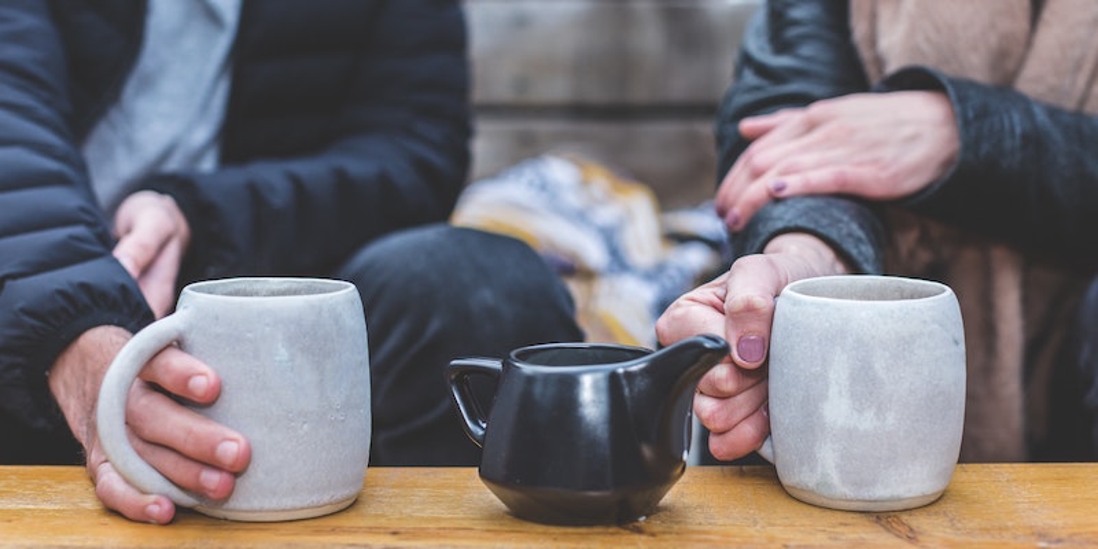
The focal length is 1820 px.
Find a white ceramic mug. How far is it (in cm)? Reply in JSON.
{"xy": [264, 393], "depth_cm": 85.3}
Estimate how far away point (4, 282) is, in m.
1.017
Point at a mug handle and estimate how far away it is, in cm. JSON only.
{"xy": [118, 408], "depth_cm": 84.2}
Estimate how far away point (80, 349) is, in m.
0.998
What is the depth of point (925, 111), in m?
1.189
